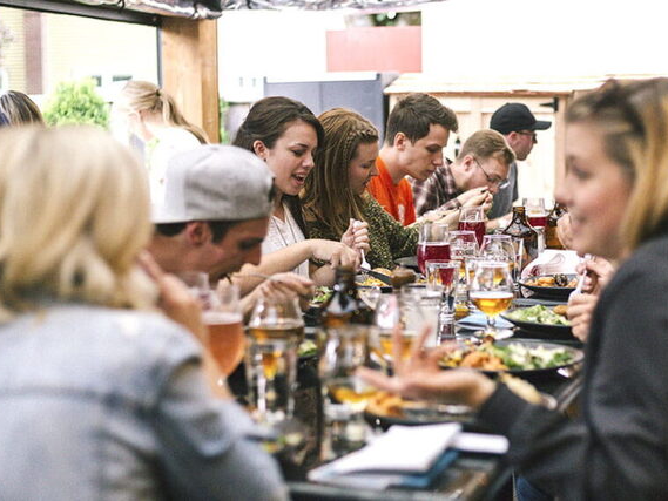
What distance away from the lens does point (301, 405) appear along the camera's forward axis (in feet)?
6.64

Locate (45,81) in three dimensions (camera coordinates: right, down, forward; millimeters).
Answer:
(-1805, -1058, 6499)

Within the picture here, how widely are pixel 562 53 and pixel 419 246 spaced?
297 inches

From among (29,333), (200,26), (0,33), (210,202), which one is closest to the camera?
(29,333)

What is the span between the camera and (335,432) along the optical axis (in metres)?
1.76

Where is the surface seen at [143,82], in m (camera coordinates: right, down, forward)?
(-1.10, -0.97, 5.97)

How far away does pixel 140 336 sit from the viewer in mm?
1269

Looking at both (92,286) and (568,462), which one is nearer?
(92,286)

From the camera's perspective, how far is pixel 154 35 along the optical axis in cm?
676

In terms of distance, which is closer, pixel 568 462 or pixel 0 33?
pixel 568 462

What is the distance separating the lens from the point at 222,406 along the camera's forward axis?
1.35 m

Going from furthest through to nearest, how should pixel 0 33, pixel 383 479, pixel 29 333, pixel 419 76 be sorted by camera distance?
pixel 419 76 → pixel 0 33 → pixel 383 479 → pixel 29 333

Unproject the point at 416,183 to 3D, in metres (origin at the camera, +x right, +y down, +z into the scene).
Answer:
(0.52, -0.42, 6.47)

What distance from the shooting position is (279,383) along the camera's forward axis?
1.82 meters

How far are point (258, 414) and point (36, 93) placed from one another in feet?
16.5

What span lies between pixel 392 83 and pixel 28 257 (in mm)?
8758

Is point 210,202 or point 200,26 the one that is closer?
point 210,202

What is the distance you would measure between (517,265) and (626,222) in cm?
248

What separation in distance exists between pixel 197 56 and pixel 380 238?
2576 mm

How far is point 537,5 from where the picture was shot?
421 inches

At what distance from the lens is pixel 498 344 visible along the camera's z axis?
247 centimetres

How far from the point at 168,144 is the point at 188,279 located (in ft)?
12.4

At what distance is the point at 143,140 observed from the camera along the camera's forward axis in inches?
245
